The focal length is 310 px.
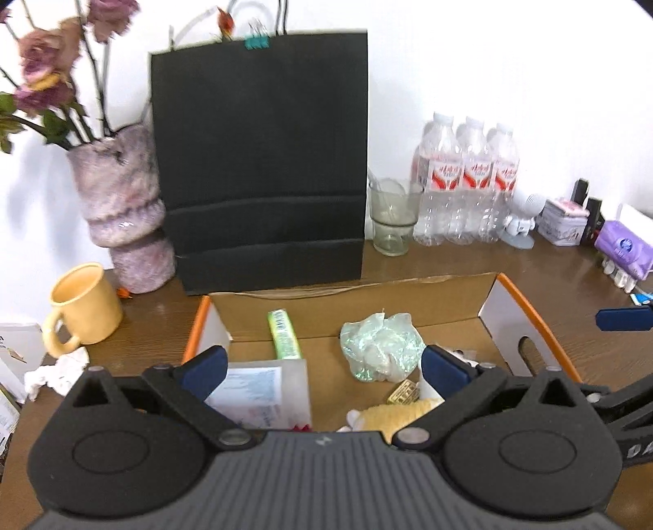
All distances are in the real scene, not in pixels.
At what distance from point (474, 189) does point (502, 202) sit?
0.260 ft

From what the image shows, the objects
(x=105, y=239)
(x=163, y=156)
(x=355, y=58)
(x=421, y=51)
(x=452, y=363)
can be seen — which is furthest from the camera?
(x=421, y=51)

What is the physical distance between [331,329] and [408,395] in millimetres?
115

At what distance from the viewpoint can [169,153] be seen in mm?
304

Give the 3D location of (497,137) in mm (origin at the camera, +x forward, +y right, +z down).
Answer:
(426, 296, -234)

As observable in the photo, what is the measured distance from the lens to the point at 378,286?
30.9 cm

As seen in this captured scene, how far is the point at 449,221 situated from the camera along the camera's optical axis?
491 mm

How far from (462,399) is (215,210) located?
0.347 meters

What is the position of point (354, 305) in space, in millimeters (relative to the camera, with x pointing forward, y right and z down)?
(321, 31, 35)

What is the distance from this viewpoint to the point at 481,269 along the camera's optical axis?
45.1 cm

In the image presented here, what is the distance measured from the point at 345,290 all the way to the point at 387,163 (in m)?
0.271

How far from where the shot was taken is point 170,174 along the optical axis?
31.7 centimetres

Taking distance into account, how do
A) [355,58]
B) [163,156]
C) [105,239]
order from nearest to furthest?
[355,58]
[163,156]
[105,239]

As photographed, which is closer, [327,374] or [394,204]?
[327,374]

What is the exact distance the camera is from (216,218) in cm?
35.9

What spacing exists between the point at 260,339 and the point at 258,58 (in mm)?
317

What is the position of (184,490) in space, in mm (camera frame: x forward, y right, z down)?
(40, -25, 39)

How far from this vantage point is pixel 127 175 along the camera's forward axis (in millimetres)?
311

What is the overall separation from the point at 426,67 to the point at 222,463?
1.699 ft

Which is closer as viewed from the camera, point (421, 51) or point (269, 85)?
point (269, 85)

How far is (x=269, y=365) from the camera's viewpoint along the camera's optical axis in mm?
230

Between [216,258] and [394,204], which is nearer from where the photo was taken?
[216,258]

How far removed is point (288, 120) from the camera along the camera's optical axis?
1.013 ft
